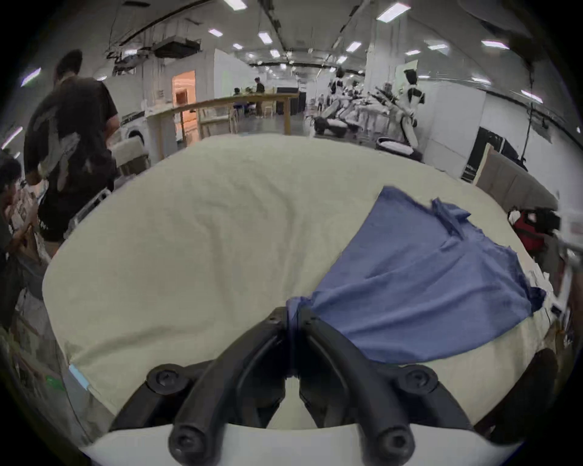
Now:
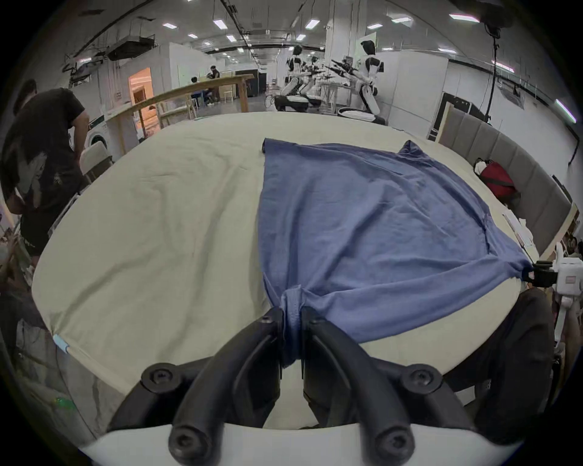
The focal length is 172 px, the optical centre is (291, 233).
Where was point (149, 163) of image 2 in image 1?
[191, 180]
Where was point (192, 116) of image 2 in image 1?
[233, 127]
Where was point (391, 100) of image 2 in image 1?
[428, 132]
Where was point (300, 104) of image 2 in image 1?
[340, 128]
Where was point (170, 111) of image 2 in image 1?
[211, 119]
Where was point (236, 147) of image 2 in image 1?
[294, 182]
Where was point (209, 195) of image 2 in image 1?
[275, 250]
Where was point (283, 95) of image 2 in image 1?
[323, 117]
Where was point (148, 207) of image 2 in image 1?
[193, 248]
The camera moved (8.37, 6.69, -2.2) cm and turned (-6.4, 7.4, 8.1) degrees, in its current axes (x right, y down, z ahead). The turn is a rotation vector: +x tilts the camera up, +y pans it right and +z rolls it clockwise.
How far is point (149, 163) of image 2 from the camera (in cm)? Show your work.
Same point in image 1: (191, 180)
Lens distortion: too large to triangulate
Depth by eye ~ 38.0 cm
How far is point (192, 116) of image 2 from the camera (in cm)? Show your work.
Same point in image 1: (233, 127)
Lens distortion: too large to triangulate
Depth by eye ~ 208.9 cm
